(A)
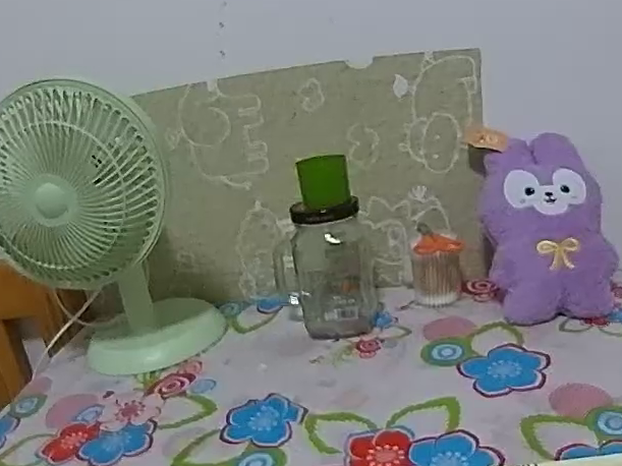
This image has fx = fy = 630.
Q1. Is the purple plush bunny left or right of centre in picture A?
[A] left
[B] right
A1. [B] right

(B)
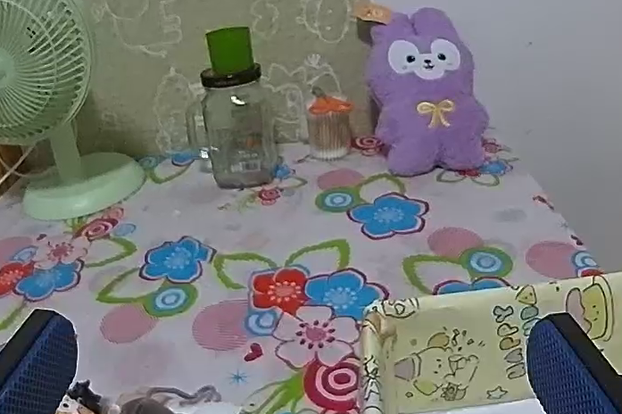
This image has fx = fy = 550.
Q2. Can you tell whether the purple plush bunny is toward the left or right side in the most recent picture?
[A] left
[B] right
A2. [B] right

